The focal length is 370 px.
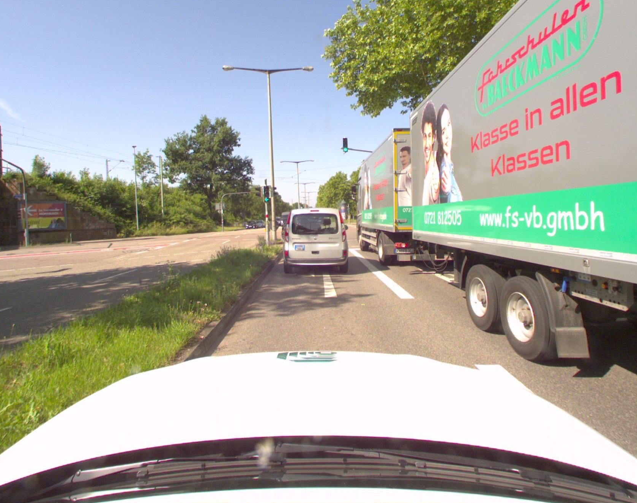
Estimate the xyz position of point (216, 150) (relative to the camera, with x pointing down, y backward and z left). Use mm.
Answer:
(-17844, -63854, 18260)

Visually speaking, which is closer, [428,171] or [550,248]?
[550,248]

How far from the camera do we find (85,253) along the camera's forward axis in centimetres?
2187

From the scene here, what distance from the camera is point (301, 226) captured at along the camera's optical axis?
32.5 ft

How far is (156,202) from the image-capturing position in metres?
55.9

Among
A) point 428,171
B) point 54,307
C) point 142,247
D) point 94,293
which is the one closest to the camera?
point 428,171

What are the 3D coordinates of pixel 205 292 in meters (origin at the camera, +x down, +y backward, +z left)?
(0.66, -6.14, 1.88)

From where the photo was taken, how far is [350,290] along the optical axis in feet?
25.1

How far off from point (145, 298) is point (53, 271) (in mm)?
11123

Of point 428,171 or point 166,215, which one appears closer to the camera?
point 428,171

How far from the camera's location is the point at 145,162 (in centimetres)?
5092

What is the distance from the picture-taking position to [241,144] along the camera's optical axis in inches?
2821

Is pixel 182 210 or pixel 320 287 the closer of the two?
pixel 320 287

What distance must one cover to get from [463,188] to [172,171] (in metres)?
68.9

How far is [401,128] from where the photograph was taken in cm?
915

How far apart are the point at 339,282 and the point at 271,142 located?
14.5 meters

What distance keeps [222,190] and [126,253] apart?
143 feet

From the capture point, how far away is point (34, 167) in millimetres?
37033

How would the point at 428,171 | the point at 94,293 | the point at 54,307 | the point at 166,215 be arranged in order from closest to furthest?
the point at 428,171 < the point at 54,307 < the point at 94,293 < the point at 166,215

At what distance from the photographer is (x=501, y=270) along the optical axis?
5394 mm

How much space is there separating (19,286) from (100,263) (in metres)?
5.96

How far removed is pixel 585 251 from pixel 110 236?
4318 cm

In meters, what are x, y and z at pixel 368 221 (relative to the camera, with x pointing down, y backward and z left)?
(-1.12, -13.84, -1.86)
